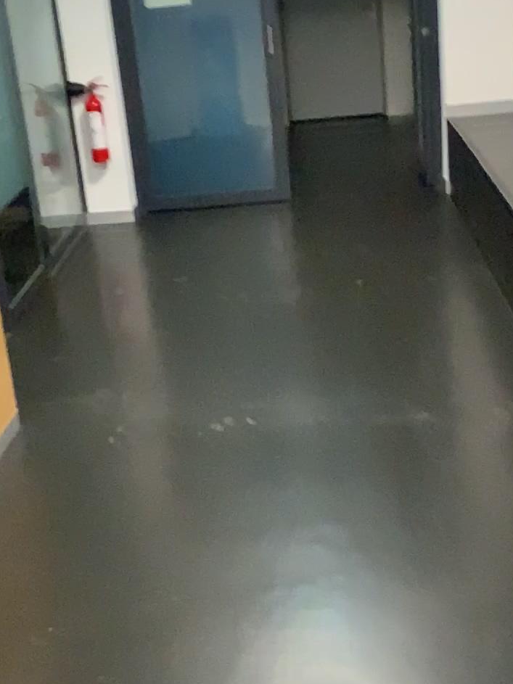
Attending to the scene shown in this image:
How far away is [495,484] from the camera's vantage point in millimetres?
3510

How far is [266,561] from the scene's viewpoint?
3.19 m

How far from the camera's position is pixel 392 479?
3.64 meters

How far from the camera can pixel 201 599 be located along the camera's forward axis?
9.91ft

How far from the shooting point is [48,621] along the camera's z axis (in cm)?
299

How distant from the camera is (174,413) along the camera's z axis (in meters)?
4.37

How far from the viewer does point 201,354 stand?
197 inches
